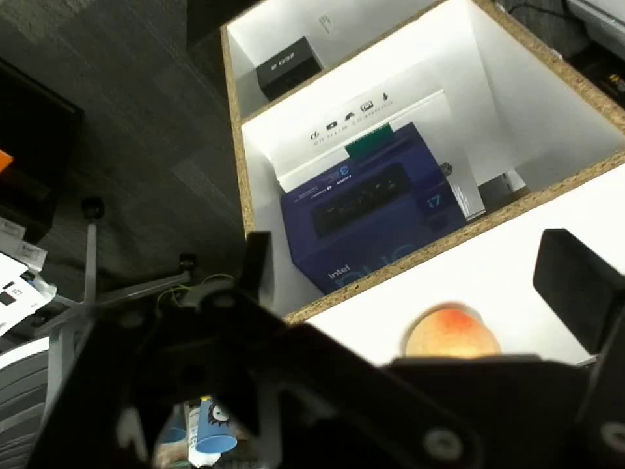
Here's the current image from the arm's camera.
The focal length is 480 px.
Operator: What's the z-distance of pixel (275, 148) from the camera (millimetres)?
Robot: 582
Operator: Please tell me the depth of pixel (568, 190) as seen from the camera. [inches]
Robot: 12.1
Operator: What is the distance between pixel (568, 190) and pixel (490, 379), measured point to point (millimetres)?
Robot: 264
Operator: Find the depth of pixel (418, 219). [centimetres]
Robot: 46.5
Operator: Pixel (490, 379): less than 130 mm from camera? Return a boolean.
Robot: true
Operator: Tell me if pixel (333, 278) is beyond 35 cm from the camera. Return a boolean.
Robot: true
